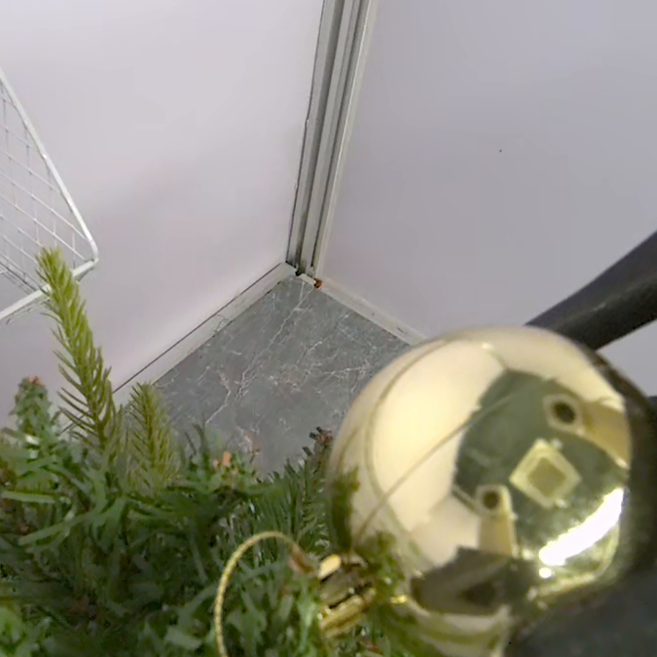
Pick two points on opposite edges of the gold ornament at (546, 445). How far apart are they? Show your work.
Physical size ≈ 4.4 cm
Endpoints: (399, 564), (628, 381)
Size in pixels = √((628 - 399)² + (564 - 381)²) = 293 px
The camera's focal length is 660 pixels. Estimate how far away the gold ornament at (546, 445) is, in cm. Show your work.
Distance from the camera = focal length × physical size / size in pixels = 660 × 4.4 / 293 = 9.9 cm
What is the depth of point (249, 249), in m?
0.753
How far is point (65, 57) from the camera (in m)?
0.439
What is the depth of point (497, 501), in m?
0.089
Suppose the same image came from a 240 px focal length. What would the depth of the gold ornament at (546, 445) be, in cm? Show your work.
Distance from the camera = focal length × physical size / size in pixels = 240 × 4.4 / 293 = 3.6 cm
